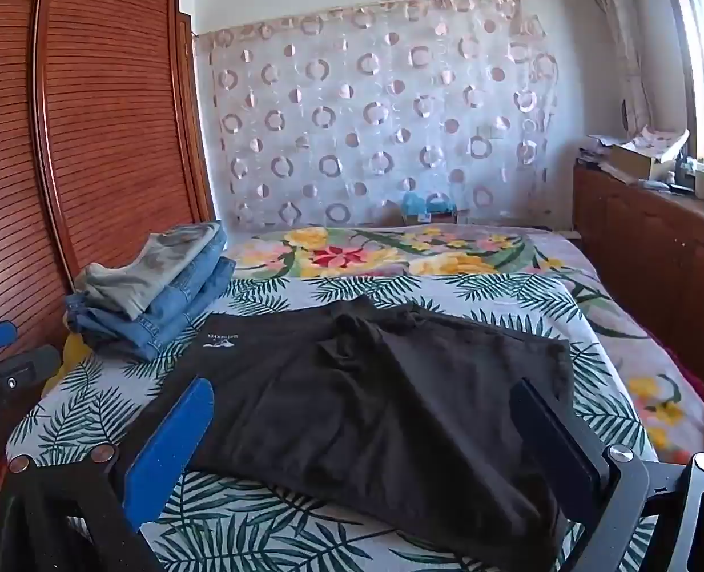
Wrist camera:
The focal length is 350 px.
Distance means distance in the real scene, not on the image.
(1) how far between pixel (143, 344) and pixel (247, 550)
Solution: Around 28.2cm
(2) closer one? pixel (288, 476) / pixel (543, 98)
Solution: Pixel (288, 476)
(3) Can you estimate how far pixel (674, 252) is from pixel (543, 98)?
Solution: Around 121.5cm
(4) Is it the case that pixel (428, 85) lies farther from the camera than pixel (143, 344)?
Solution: Yes
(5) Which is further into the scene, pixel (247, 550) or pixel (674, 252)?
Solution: Pixel (674, 252)
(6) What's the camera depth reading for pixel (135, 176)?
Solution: Around 103.2cm
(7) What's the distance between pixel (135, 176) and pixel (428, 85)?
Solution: Around 164.3cm
